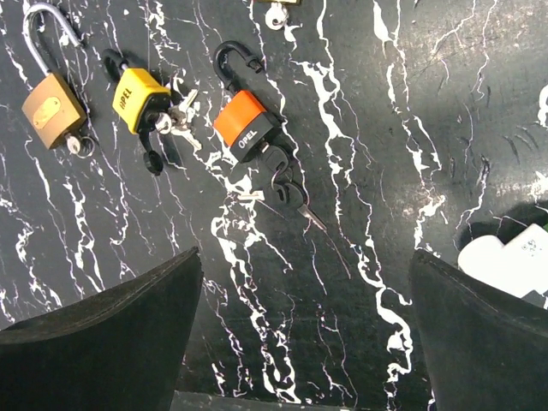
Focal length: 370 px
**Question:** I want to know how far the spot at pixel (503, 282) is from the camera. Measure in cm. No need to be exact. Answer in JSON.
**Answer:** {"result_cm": 23}

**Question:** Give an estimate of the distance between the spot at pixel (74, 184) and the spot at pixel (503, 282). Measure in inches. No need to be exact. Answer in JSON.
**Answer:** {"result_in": 17}

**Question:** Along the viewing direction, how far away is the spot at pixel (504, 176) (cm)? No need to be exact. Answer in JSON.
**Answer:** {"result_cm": 25}

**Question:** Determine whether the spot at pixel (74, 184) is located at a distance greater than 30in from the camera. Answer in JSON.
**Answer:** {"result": false}

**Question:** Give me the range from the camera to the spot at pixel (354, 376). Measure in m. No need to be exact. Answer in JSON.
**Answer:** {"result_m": 0.35}

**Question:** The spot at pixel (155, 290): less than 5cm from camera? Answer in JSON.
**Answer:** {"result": false}

